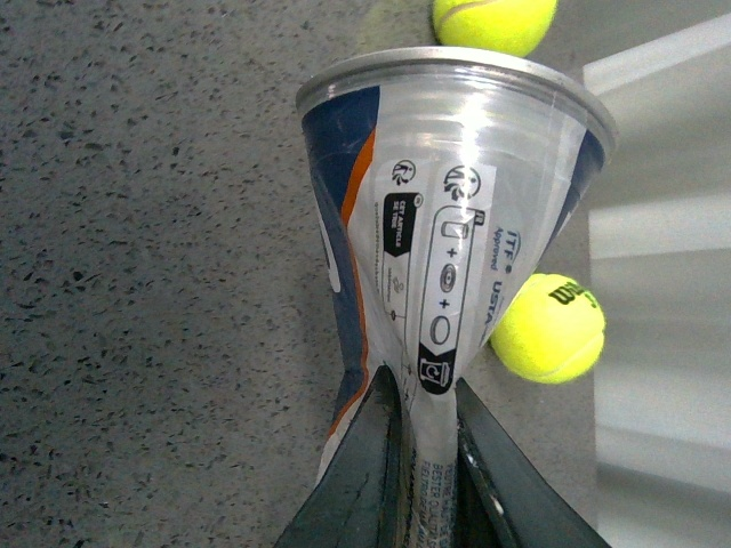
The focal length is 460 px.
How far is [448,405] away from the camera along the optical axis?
7.6cm

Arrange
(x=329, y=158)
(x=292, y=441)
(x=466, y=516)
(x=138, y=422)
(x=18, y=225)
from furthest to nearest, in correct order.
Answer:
(x=292, y=441) → (x=138, y=422) → (x=18, y=225) → (x=329, y=158) → (x=466, y=516)

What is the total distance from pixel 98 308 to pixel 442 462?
4.72 inches

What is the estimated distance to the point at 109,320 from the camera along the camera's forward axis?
0.143 meters

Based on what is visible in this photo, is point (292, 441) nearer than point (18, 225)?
No

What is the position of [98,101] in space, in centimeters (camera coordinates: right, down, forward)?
(-8.5, -5.7, 14.3)

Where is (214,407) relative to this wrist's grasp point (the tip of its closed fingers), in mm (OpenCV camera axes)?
(-64, 24, 66)

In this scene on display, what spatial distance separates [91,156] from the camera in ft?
0.464

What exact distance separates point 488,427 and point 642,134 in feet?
1.450

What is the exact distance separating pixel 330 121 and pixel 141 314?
10.2 cm

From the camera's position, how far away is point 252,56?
0.181 metres

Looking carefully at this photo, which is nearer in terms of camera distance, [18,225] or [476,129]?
[476,129]

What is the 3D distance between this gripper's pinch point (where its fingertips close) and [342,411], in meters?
0.028

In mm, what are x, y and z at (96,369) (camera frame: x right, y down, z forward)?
(-84, 28, 140)

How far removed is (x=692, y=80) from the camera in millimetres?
364

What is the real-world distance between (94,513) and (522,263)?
0.147 meters

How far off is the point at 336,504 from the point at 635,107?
457mm

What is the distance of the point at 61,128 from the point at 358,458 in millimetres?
134

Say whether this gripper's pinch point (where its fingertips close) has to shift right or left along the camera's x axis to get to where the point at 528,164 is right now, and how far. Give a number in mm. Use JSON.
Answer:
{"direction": "right", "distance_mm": 20}

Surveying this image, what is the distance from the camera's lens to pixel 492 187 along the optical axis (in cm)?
7.4

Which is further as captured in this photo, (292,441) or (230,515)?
(292,441)

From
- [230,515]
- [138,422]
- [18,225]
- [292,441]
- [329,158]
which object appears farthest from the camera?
[292,441]

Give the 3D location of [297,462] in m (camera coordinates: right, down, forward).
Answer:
(-0.029, 0.077, 0.190)

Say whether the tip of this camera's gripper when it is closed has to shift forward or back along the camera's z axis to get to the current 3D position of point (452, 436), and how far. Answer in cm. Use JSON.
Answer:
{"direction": "back", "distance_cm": 2.7}

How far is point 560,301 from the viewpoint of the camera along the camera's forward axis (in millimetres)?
255

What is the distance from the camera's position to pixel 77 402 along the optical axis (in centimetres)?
13.6

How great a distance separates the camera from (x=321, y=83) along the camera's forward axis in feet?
0.282
